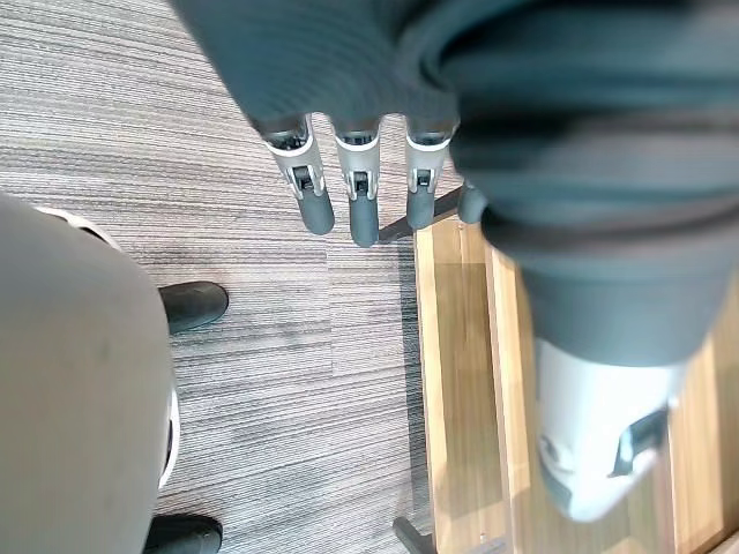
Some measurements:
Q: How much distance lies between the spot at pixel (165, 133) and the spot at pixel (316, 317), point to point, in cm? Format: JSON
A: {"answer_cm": 34.6}
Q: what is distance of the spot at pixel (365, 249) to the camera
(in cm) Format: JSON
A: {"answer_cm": 62.5}
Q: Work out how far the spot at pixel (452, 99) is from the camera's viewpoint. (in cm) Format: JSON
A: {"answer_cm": 6.0}
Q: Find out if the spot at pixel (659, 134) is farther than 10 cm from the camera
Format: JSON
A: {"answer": false}
